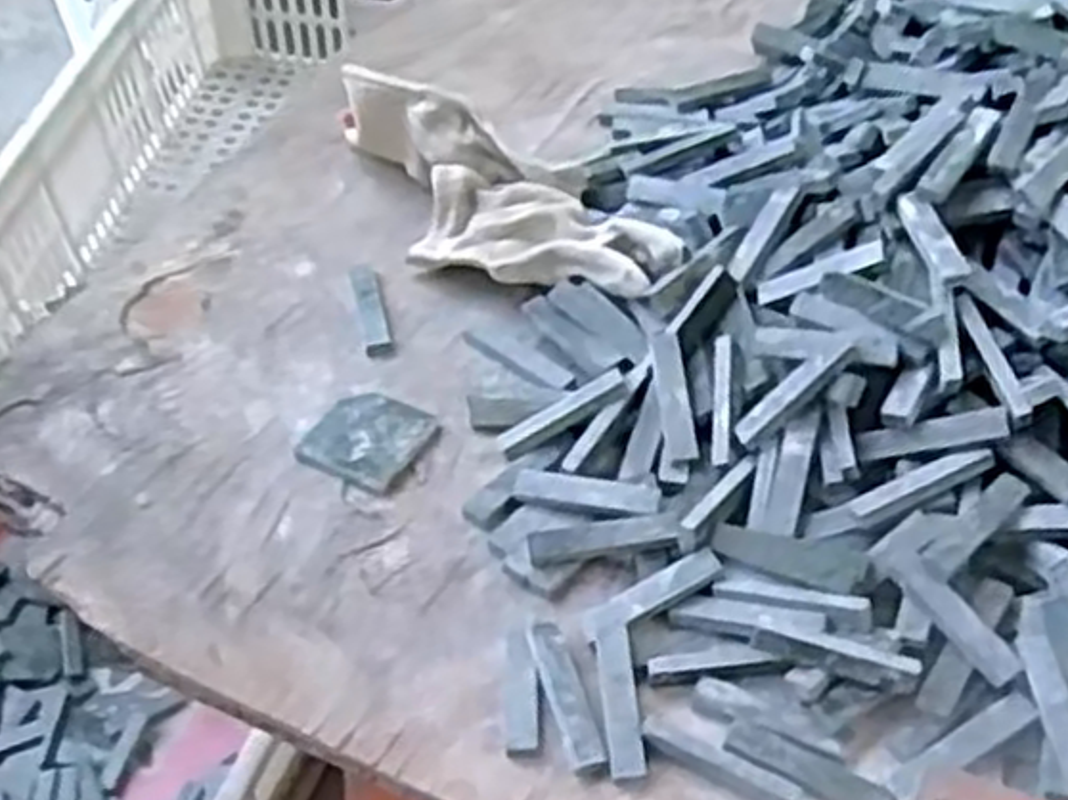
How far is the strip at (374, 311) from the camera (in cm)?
68.8
